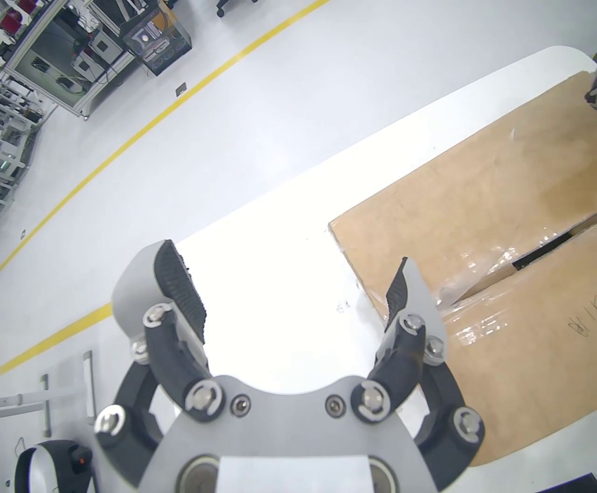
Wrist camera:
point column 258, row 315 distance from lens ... 43.0cm
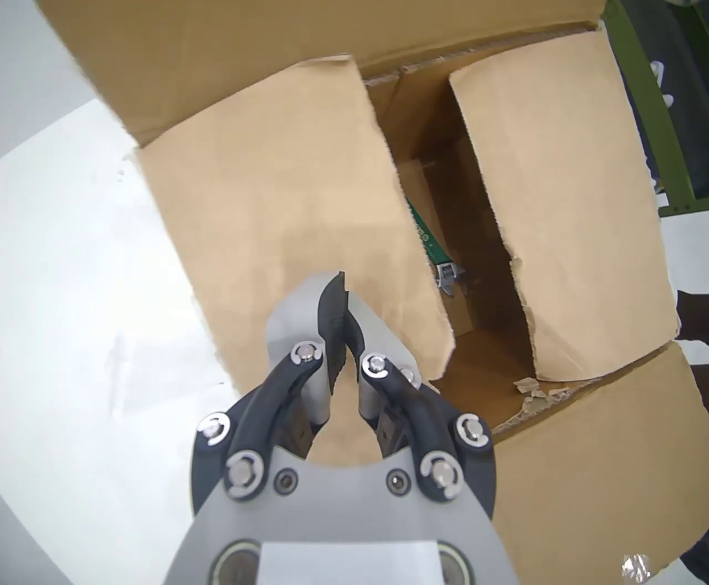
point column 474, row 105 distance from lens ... 15.0cm
